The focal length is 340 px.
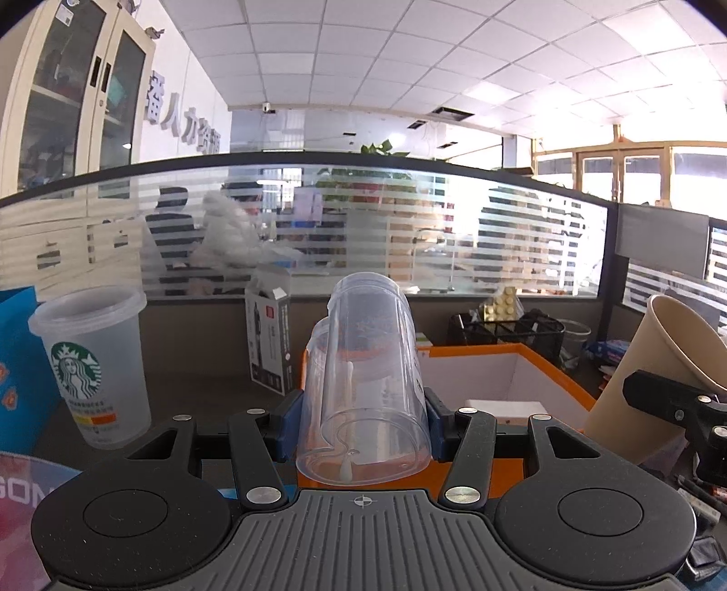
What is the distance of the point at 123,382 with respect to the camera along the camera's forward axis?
12.23 inches

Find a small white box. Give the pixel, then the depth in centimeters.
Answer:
[502, 404], 30.8 centimeters

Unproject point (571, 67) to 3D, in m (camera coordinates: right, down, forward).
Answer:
(1.931, -2.299, 2.086)

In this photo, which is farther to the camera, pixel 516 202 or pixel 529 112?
pixel 529 112

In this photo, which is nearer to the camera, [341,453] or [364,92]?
[341,453]

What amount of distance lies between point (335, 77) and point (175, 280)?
380.6cm

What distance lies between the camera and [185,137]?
2468 mm

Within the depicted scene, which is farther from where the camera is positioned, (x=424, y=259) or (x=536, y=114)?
(x=536, y=114)

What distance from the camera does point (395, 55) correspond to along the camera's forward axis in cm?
257.8

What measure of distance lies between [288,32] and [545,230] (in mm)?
2895

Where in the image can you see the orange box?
(552, 368)

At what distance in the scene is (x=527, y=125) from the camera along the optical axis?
4.165 meters

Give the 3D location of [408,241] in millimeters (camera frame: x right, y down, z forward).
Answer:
(67, -112, 513)

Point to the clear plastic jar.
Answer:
[365,386]

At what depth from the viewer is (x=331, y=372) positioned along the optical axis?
0.117 m

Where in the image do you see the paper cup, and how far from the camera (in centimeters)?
(654, 363), 11.6 centimeters

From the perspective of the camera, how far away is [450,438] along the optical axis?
9.7 centimetres

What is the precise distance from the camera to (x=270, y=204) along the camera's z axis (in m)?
0.460

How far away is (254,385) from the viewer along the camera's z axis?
492 mm

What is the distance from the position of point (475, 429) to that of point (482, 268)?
0.501 m

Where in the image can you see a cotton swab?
[346, 468]

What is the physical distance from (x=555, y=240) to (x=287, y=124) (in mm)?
4799
